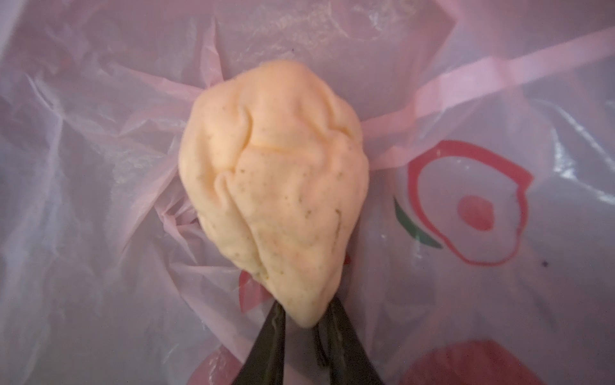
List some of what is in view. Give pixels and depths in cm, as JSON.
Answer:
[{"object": "beige lumpy fruit", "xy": [272, 173], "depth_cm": 6.8}]

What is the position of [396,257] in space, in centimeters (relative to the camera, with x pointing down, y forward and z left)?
(2.9, 9.5, -4.1)

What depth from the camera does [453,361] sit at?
82 millimetres

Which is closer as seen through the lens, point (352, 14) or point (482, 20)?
point (482, 20)

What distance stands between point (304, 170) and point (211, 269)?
0.085 m

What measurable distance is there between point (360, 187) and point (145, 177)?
149mm

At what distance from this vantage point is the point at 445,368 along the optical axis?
3.22 inches

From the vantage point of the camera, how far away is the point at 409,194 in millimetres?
99

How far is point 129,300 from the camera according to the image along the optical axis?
131 millimetres

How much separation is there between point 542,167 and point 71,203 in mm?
287

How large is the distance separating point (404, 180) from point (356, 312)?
0.060 m

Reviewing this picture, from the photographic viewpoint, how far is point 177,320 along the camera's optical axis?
0.388 feet

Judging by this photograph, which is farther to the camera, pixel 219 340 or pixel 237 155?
pixel 219 340

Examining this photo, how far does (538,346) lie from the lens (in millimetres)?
76

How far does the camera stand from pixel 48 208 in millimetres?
174

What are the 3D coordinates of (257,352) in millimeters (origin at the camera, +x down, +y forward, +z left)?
(47, 66, 14)

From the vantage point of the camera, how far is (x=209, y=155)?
0.073m

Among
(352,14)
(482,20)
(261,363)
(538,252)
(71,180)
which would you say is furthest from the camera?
(71,180)
